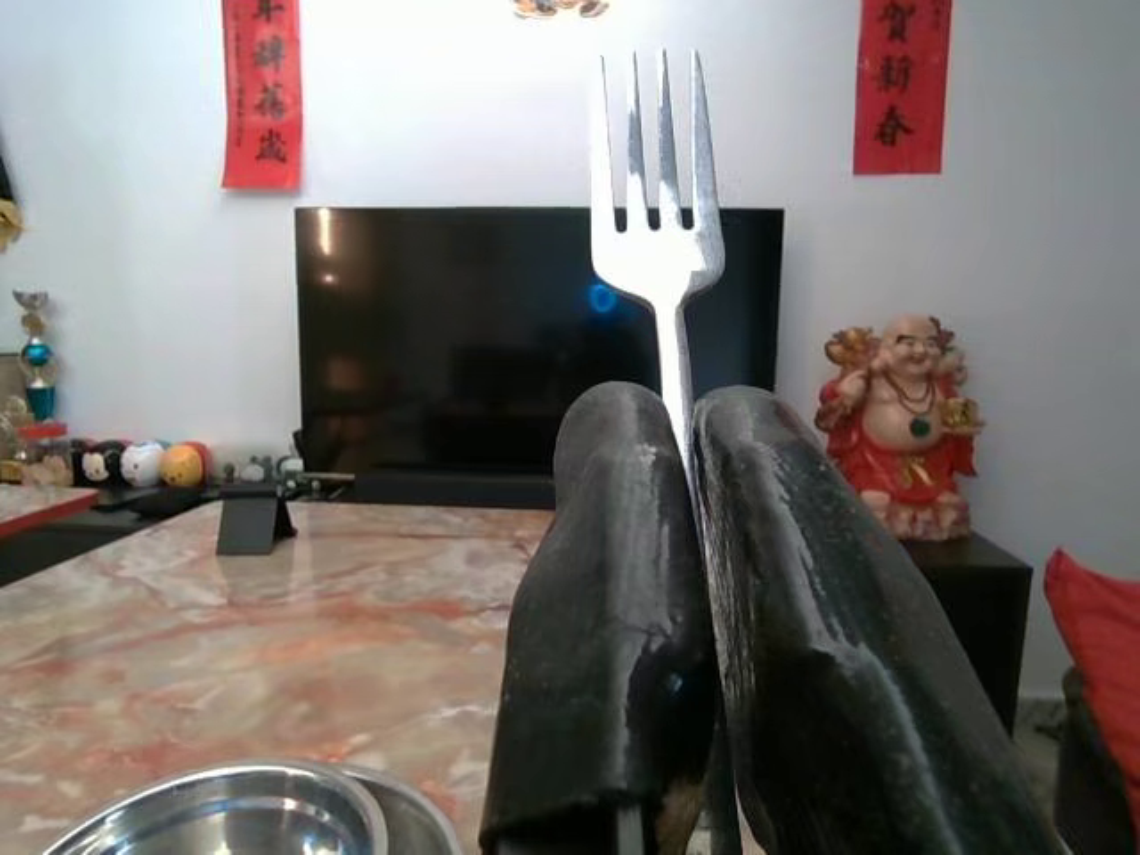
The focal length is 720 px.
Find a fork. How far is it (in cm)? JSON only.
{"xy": [658, 260], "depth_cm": 12.1}
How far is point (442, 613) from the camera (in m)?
0.624
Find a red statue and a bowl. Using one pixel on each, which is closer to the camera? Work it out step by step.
Red statue: pixel (903, 424), depth ~ 137.9 cm
Bowl: pixel (216, 816), depth ~ 31.6 cm
Depths: 31.6 < 137.9
Answer: bowl
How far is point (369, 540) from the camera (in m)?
0.838
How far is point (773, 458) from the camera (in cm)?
7.3
